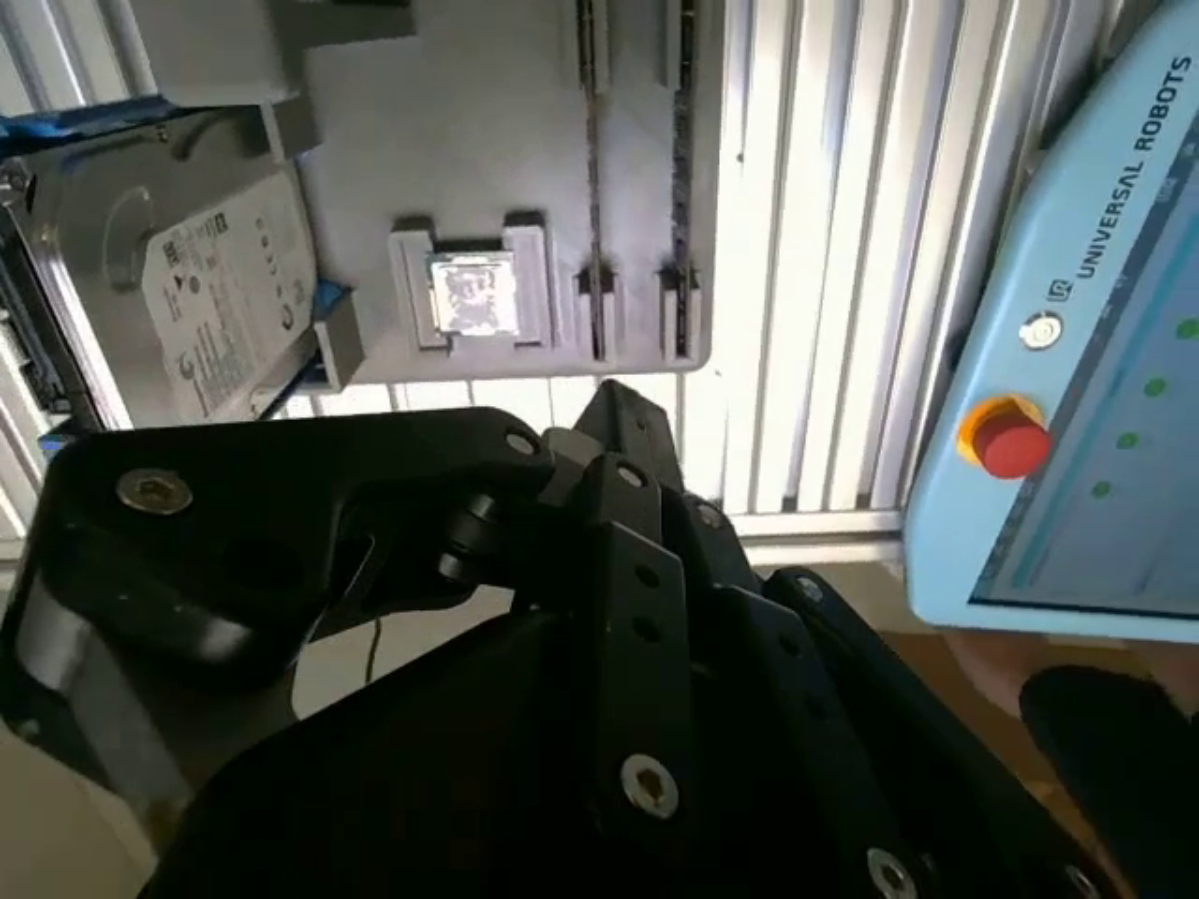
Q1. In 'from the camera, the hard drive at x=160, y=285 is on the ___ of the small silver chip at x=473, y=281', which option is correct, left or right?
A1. left

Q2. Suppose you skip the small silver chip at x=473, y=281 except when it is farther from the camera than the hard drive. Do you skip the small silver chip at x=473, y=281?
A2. no

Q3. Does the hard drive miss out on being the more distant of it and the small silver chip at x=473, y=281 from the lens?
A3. yes

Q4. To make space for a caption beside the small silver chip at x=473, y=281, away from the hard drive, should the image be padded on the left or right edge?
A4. right

